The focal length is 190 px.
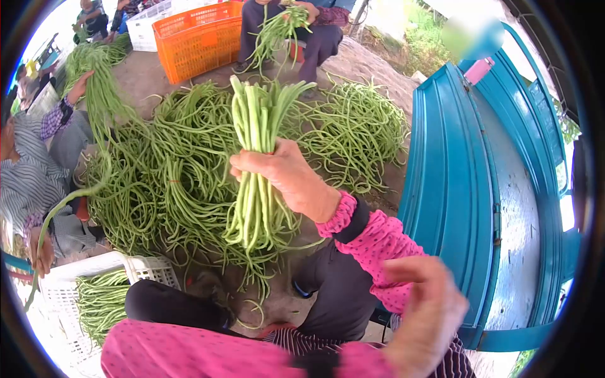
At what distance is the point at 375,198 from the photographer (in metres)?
0.862

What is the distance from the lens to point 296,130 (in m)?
0.894

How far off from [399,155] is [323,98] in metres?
0.534

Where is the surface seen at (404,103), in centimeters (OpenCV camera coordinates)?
(85.2, -61.2, 118.4)

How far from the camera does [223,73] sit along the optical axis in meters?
0.915

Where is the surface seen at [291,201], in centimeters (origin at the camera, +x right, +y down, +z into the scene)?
(0.0, 2.0, 23.2)

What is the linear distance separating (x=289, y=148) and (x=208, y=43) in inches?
37.81

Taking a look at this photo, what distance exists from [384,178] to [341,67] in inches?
32.96

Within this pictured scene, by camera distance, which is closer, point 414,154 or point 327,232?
point 327,232

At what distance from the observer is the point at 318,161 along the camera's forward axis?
2.900ft

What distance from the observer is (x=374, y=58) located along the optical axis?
1.426 metres

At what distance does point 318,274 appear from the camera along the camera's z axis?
1.394ft

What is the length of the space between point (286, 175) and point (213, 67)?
1.049 m

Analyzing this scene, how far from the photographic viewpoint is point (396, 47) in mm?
2517

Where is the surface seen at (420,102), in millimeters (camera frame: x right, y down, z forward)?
(600, -383, 696)

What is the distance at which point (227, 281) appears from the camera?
602 mm

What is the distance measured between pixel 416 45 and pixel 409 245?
5.598 m

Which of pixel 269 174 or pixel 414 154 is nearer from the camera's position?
pixel 269 174

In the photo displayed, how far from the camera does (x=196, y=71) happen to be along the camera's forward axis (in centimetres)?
84.9

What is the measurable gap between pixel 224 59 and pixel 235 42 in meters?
0.120
